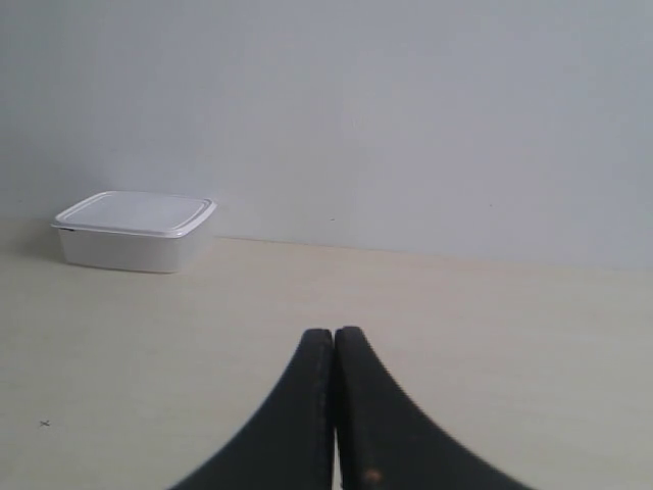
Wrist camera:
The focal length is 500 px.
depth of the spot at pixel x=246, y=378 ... 46.6 cm
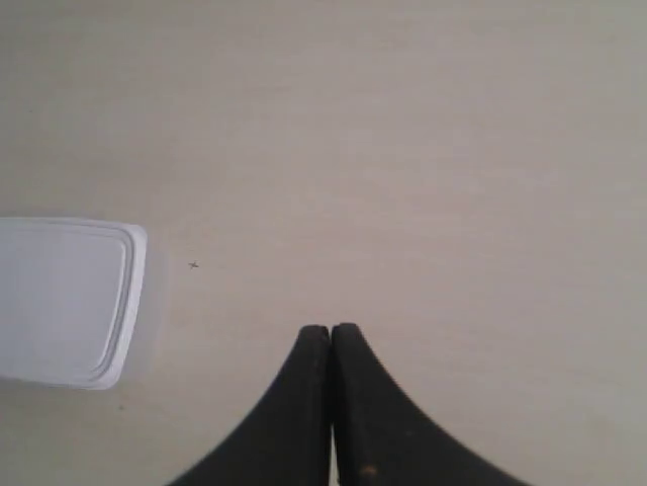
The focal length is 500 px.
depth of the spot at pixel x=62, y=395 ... 45.6 cm
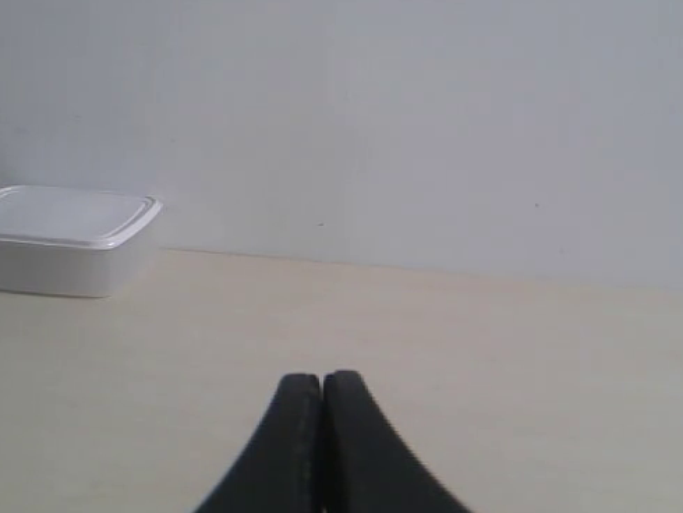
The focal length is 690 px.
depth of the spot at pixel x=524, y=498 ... 43.3 cm
